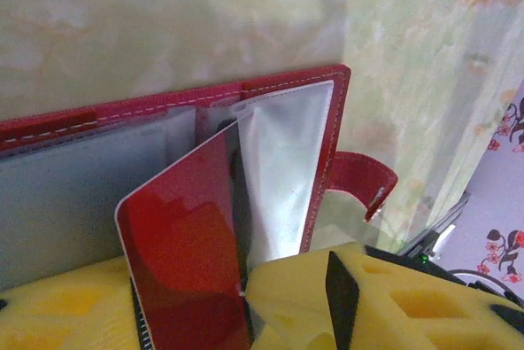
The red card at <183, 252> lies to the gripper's left.
